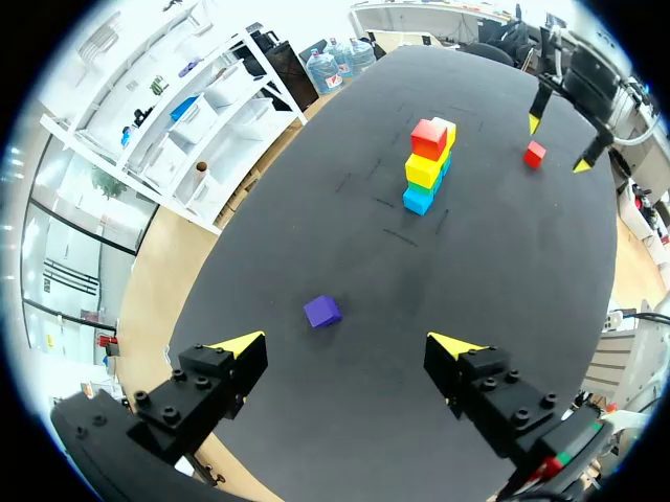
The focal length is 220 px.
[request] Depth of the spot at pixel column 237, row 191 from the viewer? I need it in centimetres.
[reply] It's roughly 150.5 centimetres from the lens.
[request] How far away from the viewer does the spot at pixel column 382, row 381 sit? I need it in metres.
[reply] Approximately 0.235 metres.
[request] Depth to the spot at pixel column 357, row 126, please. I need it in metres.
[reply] It's roughly 0.374 metres from the lens.
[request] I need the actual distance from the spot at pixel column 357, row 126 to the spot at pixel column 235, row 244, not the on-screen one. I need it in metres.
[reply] Somewhere around 0.326 metres.
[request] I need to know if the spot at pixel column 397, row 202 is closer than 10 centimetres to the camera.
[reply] No
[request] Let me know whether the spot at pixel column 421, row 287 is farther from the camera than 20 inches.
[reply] No
